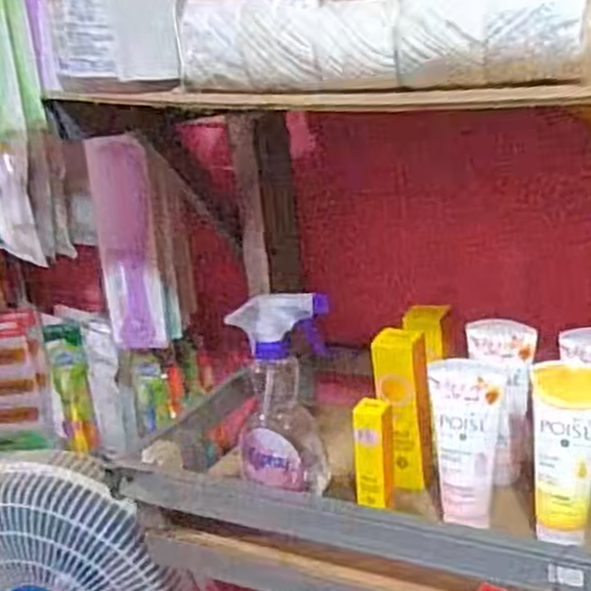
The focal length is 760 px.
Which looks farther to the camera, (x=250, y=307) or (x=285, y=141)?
(x=285, y=141)

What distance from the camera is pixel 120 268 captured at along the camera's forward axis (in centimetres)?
80.5

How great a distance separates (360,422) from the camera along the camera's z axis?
24.64 inches

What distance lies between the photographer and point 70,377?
91.9cm

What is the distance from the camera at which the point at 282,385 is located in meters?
0.661

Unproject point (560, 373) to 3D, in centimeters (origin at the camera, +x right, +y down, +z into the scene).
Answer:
(19.6, 6.0, 56.4)

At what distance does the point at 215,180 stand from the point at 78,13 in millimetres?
255

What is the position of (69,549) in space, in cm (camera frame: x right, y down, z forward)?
(-25.7, 29.0, 83.0)

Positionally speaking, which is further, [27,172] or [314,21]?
[27,172]

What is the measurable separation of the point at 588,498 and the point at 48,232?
60.5 cm

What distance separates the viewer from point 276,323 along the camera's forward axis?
64.9cm

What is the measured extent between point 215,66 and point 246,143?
23.8cm

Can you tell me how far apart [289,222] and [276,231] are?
2.9 centimetres

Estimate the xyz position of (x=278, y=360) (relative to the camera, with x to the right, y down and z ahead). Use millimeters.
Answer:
(-15, 59, 659)

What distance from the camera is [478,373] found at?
1.923ft

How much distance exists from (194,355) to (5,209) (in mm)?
277

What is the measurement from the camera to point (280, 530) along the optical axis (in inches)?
23.85

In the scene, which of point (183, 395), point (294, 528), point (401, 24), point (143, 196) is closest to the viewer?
point (401, 24)

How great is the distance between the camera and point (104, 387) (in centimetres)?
93.5

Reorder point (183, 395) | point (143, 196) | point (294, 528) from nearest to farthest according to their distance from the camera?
point (294, 528) → point (143, 196) → point (183, 395)

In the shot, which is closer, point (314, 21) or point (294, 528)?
point (314, 21)

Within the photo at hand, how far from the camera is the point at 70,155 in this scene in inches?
33.69

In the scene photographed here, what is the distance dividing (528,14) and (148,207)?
454 mm
